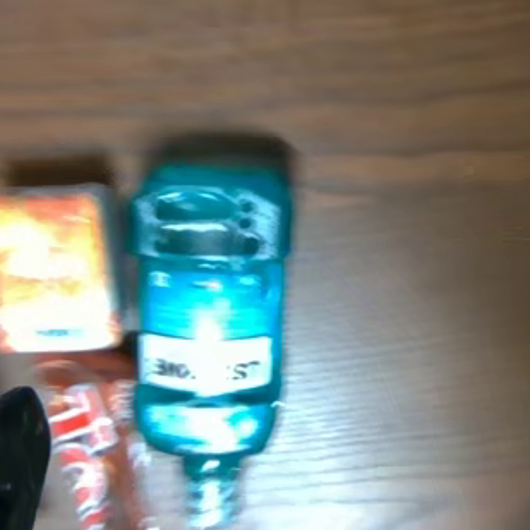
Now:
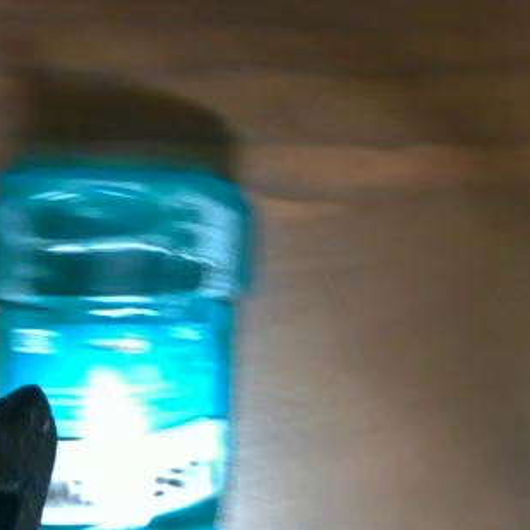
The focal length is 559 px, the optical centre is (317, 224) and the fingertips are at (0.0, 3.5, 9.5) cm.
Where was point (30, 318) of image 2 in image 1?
[159, 265]
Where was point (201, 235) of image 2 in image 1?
[256, 221]
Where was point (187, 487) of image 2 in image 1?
[249, 377]
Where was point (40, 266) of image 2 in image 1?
[163, 236]
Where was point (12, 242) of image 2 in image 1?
[148, 221]
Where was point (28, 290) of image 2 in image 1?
[157, 250]
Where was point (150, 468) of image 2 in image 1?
[226, 362]
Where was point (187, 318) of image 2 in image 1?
[247, 271]
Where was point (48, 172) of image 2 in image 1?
[167, 181]
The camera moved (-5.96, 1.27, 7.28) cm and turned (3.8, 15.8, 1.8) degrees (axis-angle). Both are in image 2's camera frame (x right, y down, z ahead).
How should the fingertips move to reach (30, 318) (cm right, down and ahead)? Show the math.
Same point in image 1: (159, 265)
Lens distortion: small
Corrected for the turn = (159, 265) rotated by (-3.8, -15.8, -1.8) degrees = (-27, 319)
Parallax in x = -27 − 30 = -57 px
Pixels from centre = -27 − 317 = -344 px
Depth = (focal length × move right − pixels from centre × move ahead) / parallax = (559 × (-5.96) − (-344) × 7.28) / (-57) = (-3331.64 − (-2504.32)) / (-57) = -827.32 / (-57) = 14.5 cm
Right of the camera = (x − centre x) × depth / focal length = (30 − 317) × 14.5 / 559 = -7.4 cm
Down from the camera = (y − centre y) × depth / focal length = (318 − 224) × 14.5 / 559 = 2.4 cm
From the fingertips = (right, down, depth) − fingertips = (-7.4, 2.4, 14.5) − (0.0, 3.5, 9.5) = (-7.4, -1.1, 5.0) cm
Between the fingers? no
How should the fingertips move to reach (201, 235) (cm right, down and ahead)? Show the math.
Same point in image 1: (256, 221)
Lens distortion: small
Corrected for the turn = (256, 221) rotated by (-3.8, -15.8, -1.8) degrees = (91, 264)
Parallax in x = 91 − 201 = -110 px
Pixels from centre = 91 − 317 = -226 px
Depth = (focal length × move right − pixels from centre × move ahead) / parallax = (559 × (-5.96) − (-226) × 7.28) / (-110) = (-3331.64 − (-1645.28)) / (-110) = -1686.36 / (-110) = 15.3 cm
Right of the camera = (x − centre x) × depth / focal length = (201 − 317) × 15.3 / 559 = -3.2 cm
Down from the camera = (y − centre y) × depth / focal length = (235 − 224) × 15.3 / 559 = 0.3 cm
From the fingertips = (right, down, depth) − fingertips = (-3.2, 0.3, 15.3) − (0.0, 3.5, 9.5) = (-3.2, -3.2, 5.8) cm
Between the fingers? no
